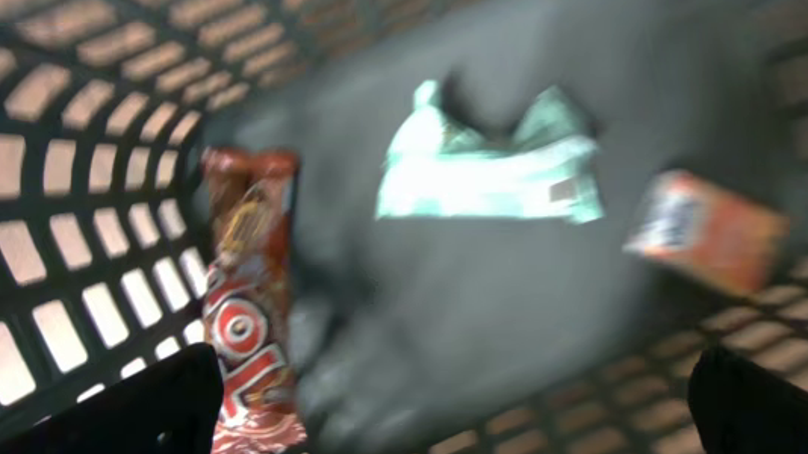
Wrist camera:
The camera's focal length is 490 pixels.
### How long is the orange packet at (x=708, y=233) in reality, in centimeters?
about 7.8 cm

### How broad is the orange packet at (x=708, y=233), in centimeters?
about 5.3 cm

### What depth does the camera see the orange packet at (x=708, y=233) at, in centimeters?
about 28.1 cm

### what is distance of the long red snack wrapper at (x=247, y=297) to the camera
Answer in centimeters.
about 24.7 cm

